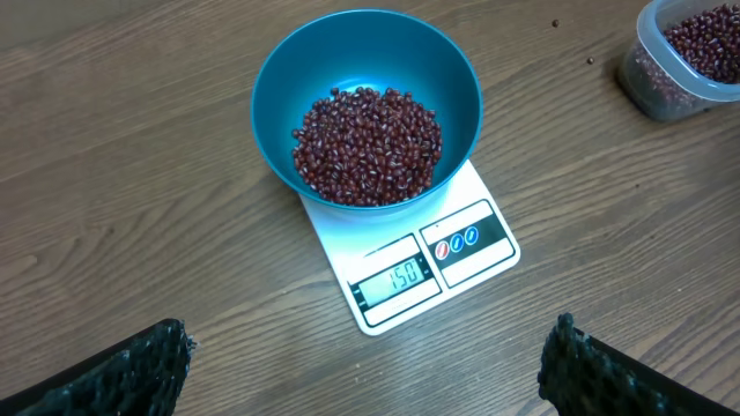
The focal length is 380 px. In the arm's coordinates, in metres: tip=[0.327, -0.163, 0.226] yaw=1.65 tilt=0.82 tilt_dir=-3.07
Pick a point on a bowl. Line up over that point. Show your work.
Bowl: pixel (376, 50)
Where the gripper would land: (369, 347)
Gap right in the image ≈ 0.004 m
Gap up in the image ≈ 0.242 m
Image right, in the arm's axes = (cos(yaw), sin(yaw)) = (cos(1.65), sin(1.65)) = (-0.079, 0.997)
Image up, in the arm's axes = (-sin(yaw), cos(yaw)) = (-0.997, -0.079)
Move = gap right · image right + gap up · image up = 0.004 · (-0.079, 0.997) + 0.242 · (-0.997, -0.079) = (-0.242, -0.015) m
Goal = tip + move = (0.327, -0.163) + (-0.242, -0.015) = (0.085, -0.178) m
Distance to move = √((-0.242)² + (-0.015)²) = 0.242 m
Lined up already (within 0.02 m)? 0.242 ≥ 0.02, so no
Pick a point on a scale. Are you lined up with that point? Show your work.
Scale: pixel (412, 253)
Where the gripper would land: (369, 347)
Gap right in the image ≈ 0.036 m
Gap up in the image ≈ 0.075 m
Image right, in the arm's axes = (cos(yaw), sin(yaw)) = (cos(1.65), sin(1.65)) = (-0.079, 0.997)
Image up, in the arm's axes = (-sin(yaw), cos(yaw)) = (-0.997, -0.079)
Move = gap right · image right + gap up · image up = 0.036 · (-0.079, 0.997) + 0.075 · (-0.997, -0.079) = (-0.078, 0.030) m
Goal = tip + move = (0.327, -0.163) + (-0.078, 0.030) = (0.249, -0.133) m
Distance to move = √((-0.078)² + 0.030²) = 0.084 m
Lined up (within 0.02 m)? 0.084 ≥ 0.02, so no
